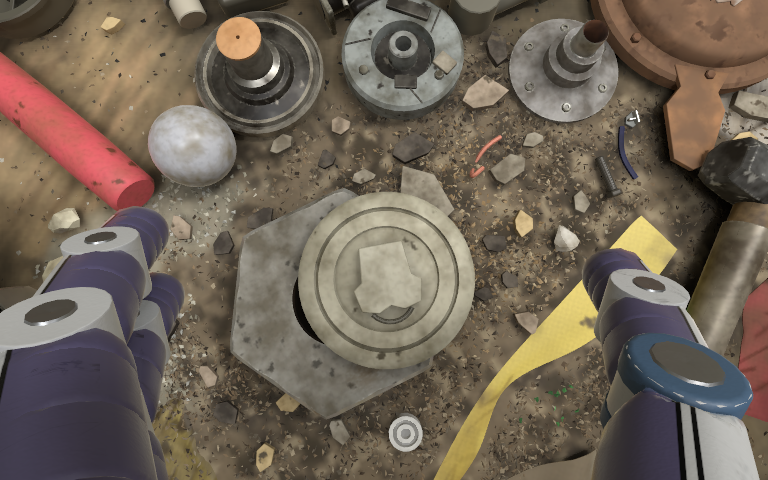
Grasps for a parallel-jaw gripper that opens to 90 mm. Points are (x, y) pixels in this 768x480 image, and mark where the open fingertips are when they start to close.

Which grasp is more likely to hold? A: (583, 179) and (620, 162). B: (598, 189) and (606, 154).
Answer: A

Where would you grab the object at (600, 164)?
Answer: [[590, 148], [617, 207]]

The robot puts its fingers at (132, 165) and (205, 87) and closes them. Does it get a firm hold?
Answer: No

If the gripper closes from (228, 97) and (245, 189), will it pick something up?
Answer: No

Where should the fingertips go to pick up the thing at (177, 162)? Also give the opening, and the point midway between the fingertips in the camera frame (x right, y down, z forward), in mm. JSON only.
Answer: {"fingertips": [[166, 193], [231, 108]], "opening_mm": 82, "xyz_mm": [-144, -70, 305]}

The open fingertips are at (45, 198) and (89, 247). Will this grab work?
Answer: Yes

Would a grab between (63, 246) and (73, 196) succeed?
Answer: Yes

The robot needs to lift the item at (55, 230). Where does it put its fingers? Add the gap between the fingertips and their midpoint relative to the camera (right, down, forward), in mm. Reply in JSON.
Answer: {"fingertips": [[56, 203], [78, 241]], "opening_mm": 37, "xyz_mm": [-262, -14, 325]}

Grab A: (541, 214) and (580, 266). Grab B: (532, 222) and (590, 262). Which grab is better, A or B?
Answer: A

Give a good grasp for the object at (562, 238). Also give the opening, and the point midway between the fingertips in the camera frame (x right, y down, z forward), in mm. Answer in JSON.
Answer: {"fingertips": [[554, 214], [568, 264]], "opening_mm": 42, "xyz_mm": [145, -1, 321]}

